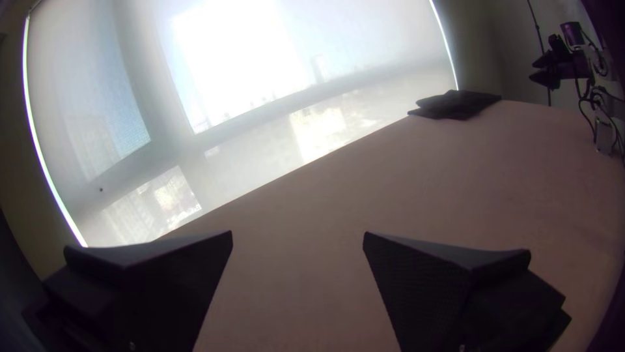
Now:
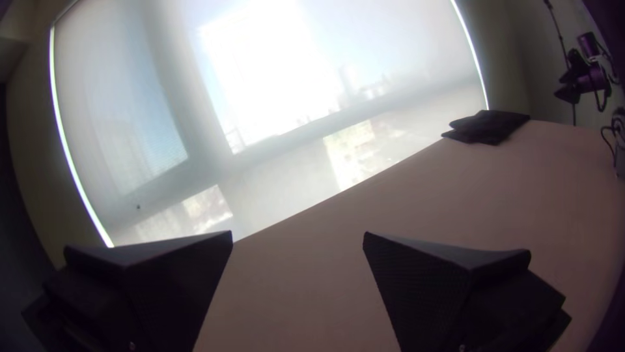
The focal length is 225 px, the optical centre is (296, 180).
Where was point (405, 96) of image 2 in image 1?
[372, 75]
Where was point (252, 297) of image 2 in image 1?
hidden
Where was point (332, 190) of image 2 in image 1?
[295, 166]
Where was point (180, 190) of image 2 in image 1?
[142, 172]
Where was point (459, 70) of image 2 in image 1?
[429, 53]
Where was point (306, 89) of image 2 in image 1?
[269, 66]
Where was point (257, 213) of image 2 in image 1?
[220, 193]
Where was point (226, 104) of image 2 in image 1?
[188, 82]
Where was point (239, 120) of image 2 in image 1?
[201, 98]
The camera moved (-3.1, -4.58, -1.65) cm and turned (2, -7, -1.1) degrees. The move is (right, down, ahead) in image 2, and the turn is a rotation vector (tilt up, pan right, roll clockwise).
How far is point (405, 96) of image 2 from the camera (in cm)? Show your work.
Same point in image 1: (372, 75)
Lens distortion: too large to triangulate
Estimated depth ~ 73.1 cm
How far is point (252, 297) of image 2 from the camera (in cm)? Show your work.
Same point in image 1: hidden, so can't triangulate
Estimated depth ~ 34.4 cm
